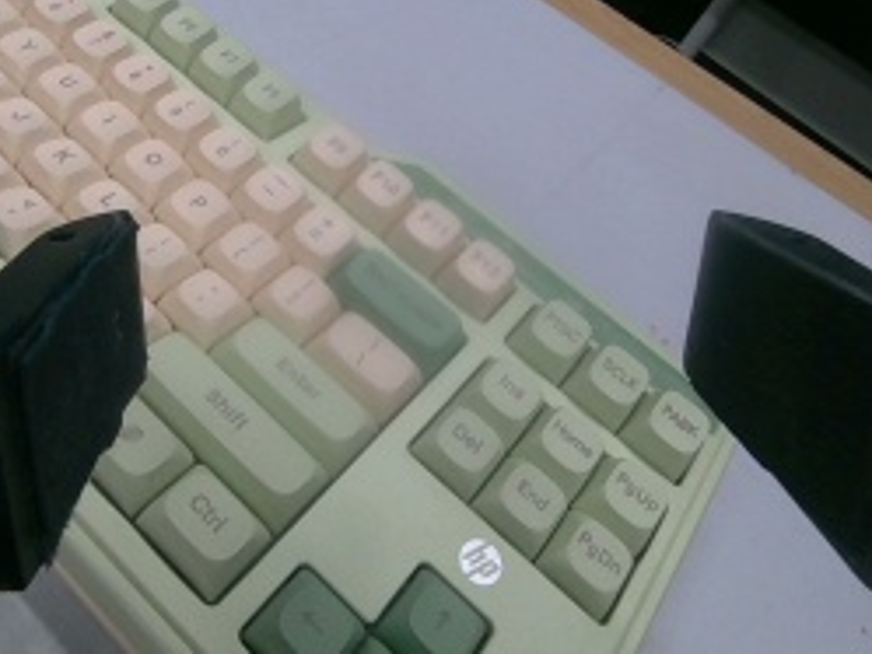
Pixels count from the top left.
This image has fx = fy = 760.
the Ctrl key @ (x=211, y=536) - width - 2 cm
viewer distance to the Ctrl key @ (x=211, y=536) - 15 cm
